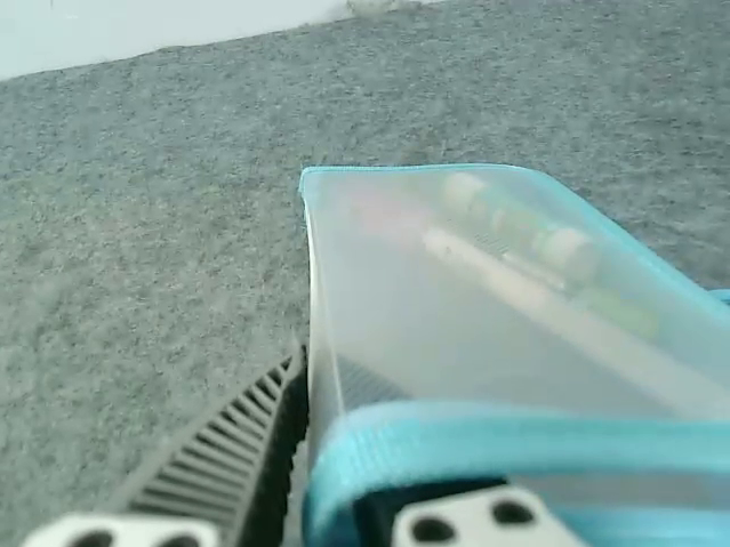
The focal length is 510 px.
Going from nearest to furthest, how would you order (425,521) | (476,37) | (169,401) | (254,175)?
1. (425,521)
2. (169,401)
3. (254,175)
4. (476,37)

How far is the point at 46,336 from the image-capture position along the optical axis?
233mm

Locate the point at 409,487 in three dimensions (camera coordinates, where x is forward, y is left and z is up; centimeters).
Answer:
(8.7, -0.7, -3.6)

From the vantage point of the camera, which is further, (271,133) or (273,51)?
(273,51)

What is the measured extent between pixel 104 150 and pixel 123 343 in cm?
14.0

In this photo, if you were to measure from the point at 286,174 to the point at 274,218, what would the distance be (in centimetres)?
3.2

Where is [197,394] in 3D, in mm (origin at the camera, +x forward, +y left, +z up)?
(209, 68, -49)

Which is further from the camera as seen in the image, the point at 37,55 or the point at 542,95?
the point at 37,55

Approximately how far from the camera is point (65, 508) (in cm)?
18.7

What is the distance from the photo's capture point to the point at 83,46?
0.364 meters

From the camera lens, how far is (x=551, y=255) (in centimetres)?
21.6

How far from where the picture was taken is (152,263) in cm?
25.1

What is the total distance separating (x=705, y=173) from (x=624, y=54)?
10.6cm

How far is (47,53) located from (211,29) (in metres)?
0.116

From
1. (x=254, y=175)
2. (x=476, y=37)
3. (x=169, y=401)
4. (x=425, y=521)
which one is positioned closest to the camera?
(x=425, y=521)

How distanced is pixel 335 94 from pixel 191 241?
5.29 inches

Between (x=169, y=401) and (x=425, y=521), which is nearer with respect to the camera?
(x=425, y=521)

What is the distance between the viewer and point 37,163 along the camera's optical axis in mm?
306

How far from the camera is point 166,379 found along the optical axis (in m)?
0.214

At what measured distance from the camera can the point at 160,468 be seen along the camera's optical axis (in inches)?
3.41

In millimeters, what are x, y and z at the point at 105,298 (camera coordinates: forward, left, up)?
(241, 121, -12)

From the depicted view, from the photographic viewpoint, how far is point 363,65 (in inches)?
13.36

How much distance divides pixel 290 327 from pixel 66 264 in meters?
0.124
